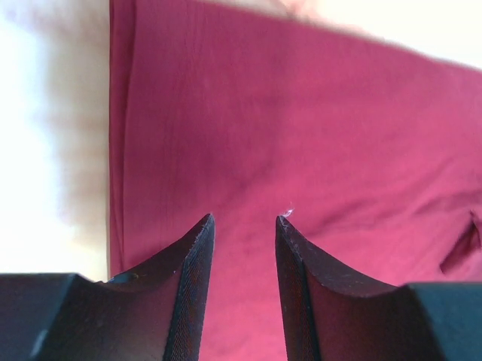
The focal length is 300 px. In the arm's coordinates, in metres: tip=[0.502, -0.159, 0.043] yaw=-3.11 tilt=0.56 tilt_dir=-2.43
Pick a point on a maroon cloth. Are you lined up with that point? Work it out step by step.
Maroon cloth: pixel (250, 116)
Where the gripper would land: (226, 199)
Offset right in the picture ≈ 0.013 m
Offset up in the picture ≈ 0.047 m
Picture right, in the arm's axes = (cos(yaw), sin(yaw)) = (cos(-3.11), sin(-3.11)) = (-1.000, -0.032)
Picture up, in the arm's axes = (-sin(yaw), cos(yaw)) = (0.032, -1.000)
Move = offset right × picture right + offset up × picture up = 0.013 × (-1.000, -0.032) + 0.047 × (0.032, -1.000) = (-0.011, -0.047) m
New position = tip + move = (0.502, -0.159) + (-0.011, -0.047) = (0.491, -0.206) m
Length of the move = √((-0.011)² + (-0.047)²) = 0.048 m
Lined up (within 0.02 m)? 0.048 ≥ 0.02, so no
